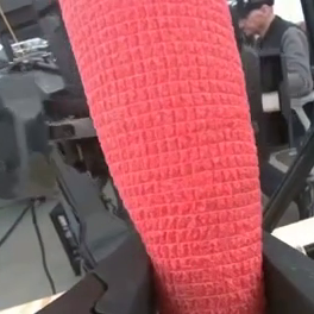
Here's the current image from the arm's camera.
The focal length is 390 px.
What's the depth to the point at (29, 92) in mm? -> roughly 198 mm
Find the distance between the point at (200, 240) and the camera. [mm] -> roughly 78 mm
What depth would a depth sensor at the camera report for the point at (183, 163) in mm? -> roughly 77 mm
The point at (208, 74) or the point at (67, 282), farther from camera? -> the point at (67, 282)
How far apart are the point at (163, 139) and the point at (29, 92) in real space, point to point in mm? -> roughly 140 mm
